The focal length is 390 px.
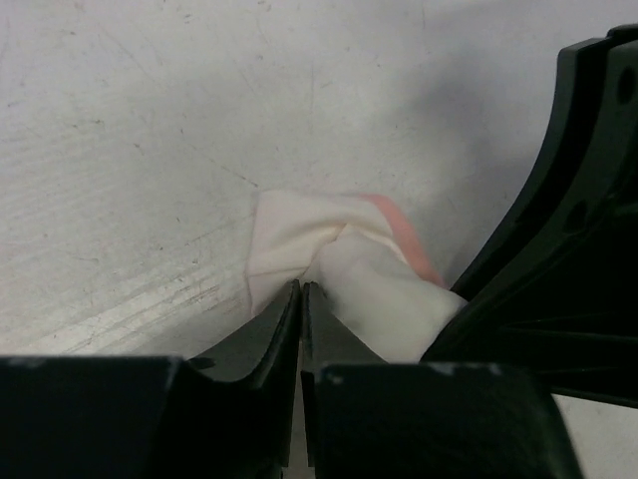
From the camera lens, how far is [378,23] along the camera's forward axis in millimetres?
207

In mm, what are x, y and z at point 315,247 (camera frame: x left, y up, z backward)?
(1, -2, -166)

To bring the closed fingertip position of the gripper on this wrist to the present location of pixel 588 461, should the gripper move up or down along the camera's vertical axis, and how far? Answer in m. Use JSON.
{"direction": "down", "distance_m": 0.086}

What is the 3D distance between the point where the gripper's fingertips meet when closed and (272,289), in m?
0.015

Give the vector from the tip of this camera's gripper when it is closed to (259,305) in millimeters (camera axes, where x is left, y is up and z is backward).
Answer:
(17, -7, -4)

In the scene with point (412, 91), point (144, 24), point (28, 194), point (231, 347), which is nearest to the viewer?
point (231, 347)

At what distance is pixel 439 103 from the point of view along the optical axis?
207 millimetres

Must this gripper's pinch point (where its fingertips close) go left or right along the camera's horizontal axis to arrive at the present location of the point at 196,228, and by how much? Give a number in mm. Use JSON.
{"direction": "left", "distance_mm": 42}

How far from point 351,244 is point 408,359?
0.051 meters

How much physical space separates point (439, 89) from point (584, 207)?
0.428 feet

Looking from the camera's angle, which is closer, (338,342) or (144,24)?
(338,342)

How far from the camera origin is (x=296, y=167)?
6.79 inches

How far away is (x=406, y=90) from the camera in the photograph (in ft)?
0.662

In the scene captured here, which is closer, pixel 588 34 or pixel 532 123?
pixel 532 123

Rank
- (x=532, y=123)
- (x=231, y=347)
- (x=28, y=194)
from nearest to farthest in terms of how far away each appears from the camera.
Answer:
1. (x=231, y=347)
2. (x=28, y=194)
3. (x=532, y=123)

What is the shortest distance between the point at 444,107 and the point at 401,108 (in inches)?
1.05

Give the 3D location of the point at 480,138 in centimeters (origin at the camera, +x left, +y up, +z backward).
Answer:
(-8.8, 5.7, -21.0)

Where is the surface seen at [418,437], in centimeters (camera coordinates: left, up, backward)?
(-0.8, -1.5, -2.9)

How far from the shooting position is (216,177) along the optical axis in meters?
0.160

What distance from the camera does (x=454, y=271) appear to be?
18.5cm

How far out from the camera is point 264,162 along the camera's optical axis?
0.552ft

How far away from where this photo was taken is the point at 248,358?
0.077m

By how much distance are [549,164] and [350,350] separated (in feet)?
0.320

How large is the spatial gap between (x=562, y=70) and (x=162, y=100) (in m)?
0.148

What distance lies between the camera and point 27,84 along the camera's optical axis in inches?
5.75

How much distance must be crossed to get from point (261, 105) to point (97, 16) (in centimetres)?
7.5

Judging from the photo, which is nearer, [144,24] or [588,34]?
[144,24]
